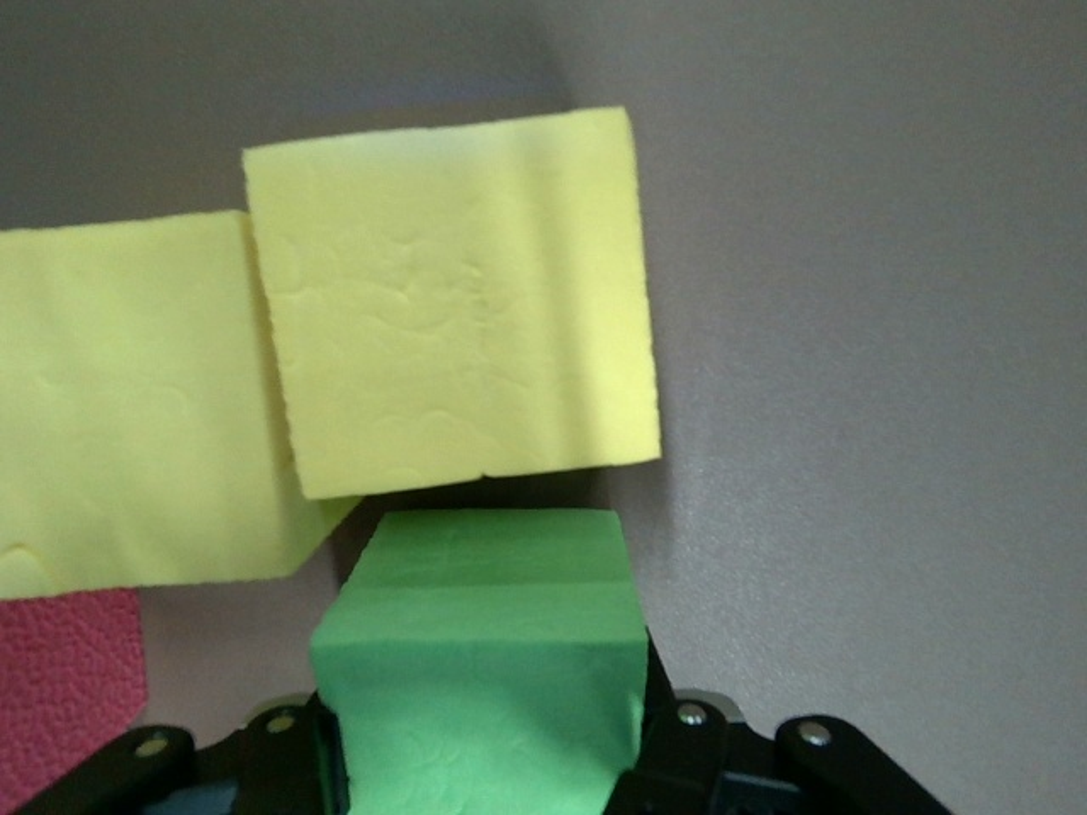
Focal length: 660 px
Can the hand, opened 10 centimeters, get around the yellow block at (454, 270)?
A. Yes
B. No
-> A
